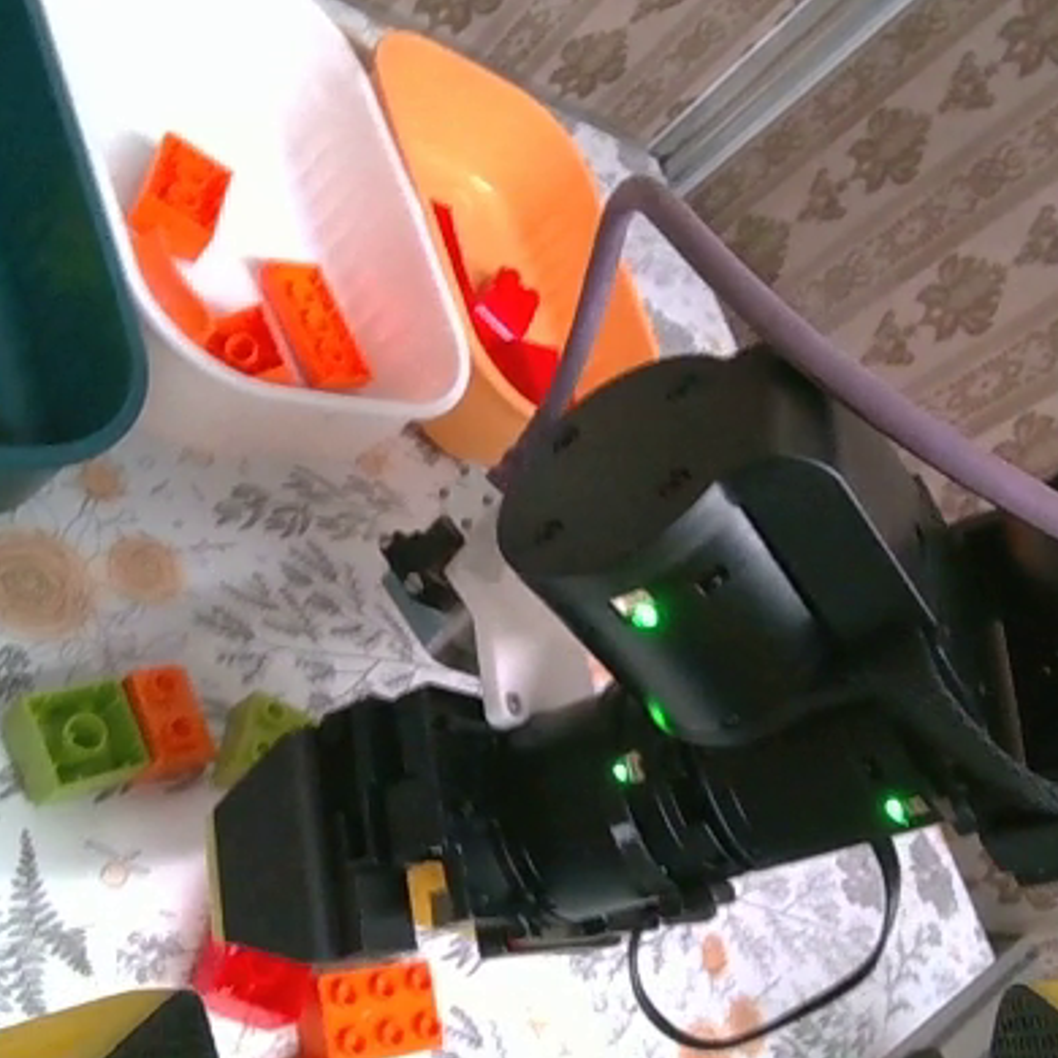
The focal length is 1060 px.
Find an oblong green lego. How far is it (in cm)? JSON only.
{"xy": [74, 741], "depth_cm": 32.8}
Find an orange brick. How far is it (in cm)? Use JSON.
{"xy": [375, 1013], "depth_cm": 36.4}
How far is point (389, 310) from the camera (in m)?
0.499
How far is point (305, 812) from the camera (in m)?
0.267
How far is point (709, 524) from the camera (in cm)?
18.2
